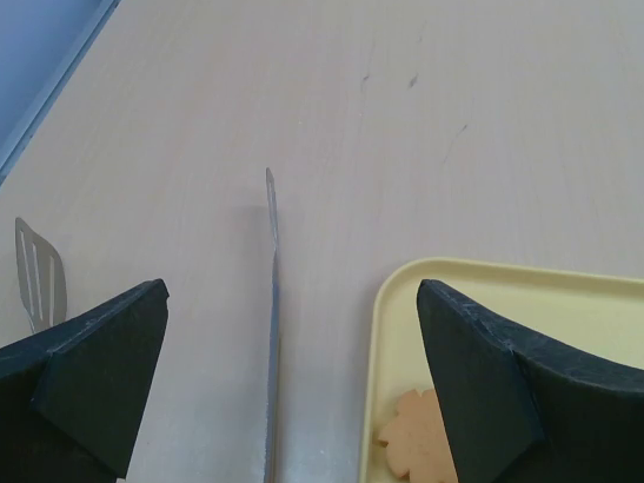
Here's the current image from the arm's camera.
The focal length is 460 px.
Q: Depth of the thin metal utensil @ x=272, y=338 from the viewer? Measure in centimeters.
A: ~22.7 centimetres
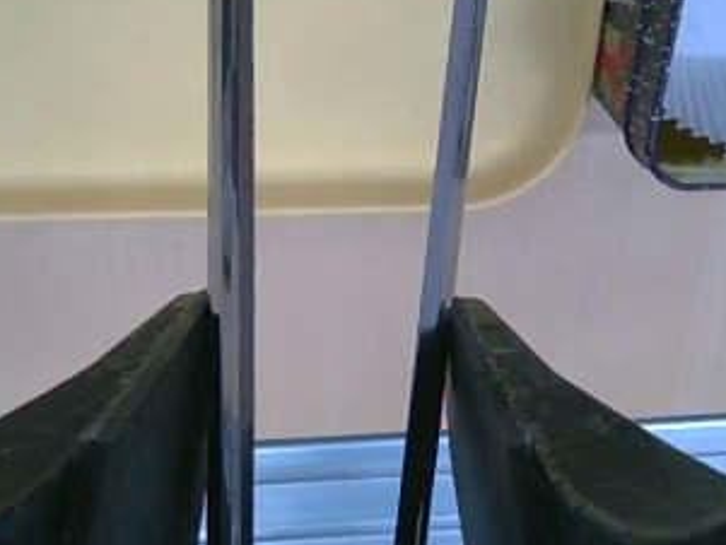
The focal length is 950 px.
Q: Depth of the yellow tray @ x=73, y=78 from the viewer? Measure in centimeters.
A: ~25.0 centimetres
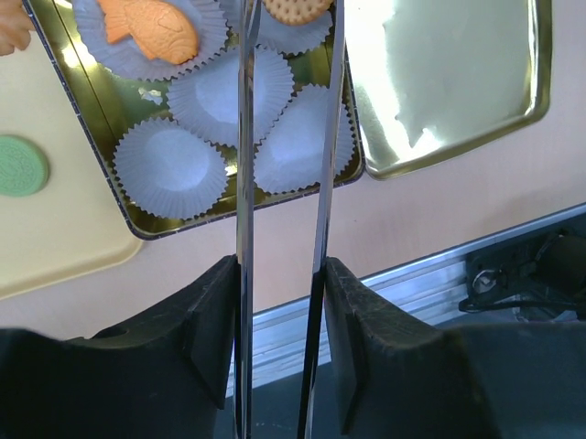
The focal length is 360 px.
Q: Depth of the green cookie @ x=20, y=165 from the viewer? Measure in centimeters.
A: ~25.0 centimetres
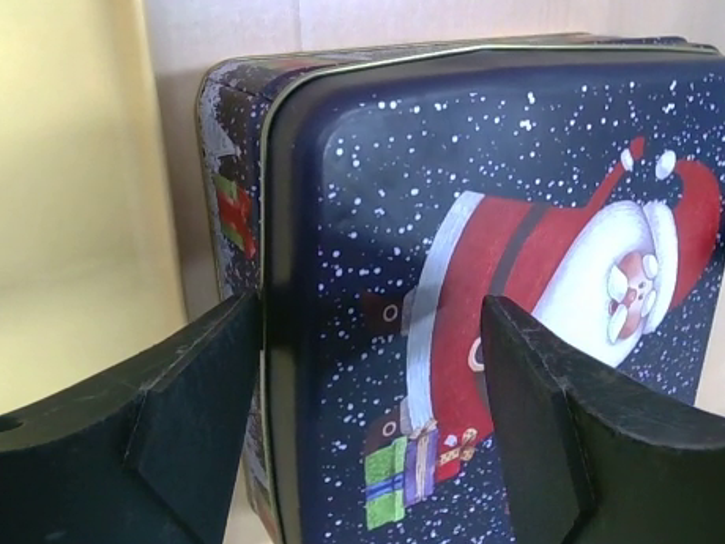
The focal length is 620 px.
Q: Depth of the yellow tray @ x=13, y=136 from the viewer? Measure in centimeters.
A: ~15.1 centimetres
